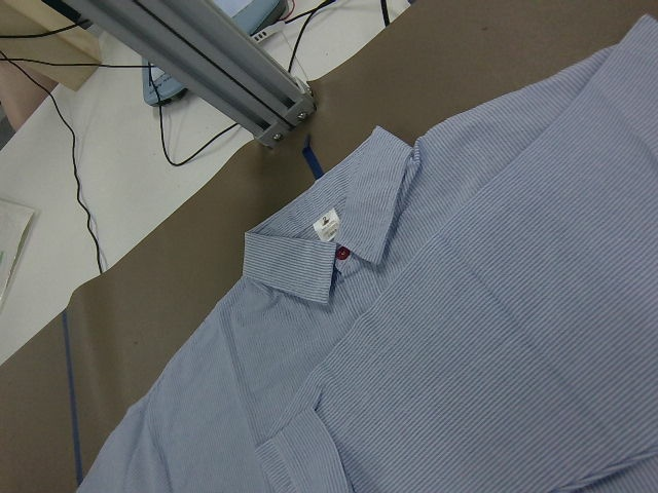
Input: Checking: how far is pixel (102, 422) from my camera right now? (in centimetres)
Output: 51.9
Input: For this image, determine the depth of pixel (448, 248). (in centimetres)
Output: 34.7
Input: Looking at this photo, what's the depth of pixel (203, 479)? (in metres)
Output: 0.422
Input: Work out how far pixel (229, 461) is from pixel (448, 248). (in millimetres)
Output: 262
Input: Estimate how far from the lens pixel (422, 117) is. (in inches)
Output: 15.8
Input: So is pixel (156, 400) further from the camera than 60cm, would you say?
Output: Nope.
